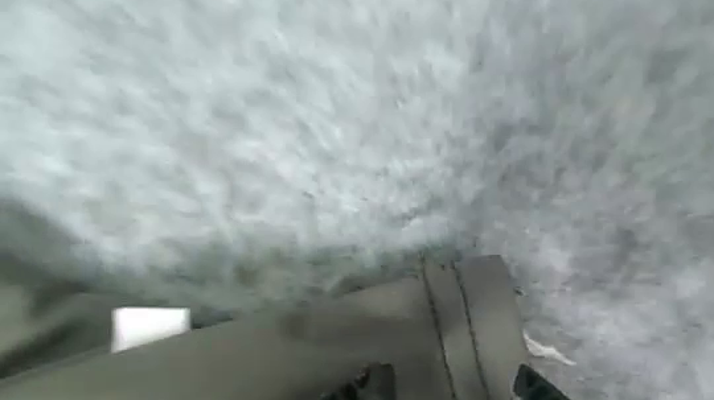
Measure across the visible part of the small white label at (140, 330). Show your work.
True span ~ 1.8 cm
Edge pixels: (113, 330), (189, 330)
Apparent span = 189 - 113 = 76 px
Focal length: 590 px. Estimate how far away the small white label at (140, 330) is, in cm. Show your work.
Distance from the camera = focal length * true span / apparent span = 590 * 1.8 / 76 = 14.0 cm
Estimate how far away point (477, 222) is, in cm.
13.4
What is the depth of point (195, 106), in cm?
12.4
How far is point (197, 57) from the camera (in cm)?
12.0
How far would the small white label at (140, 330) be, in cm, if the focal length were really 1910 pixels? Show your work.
Distance from the camera = focal length * true span / apparent span = 1910 * 1.8 / 76 = 45.2 cm
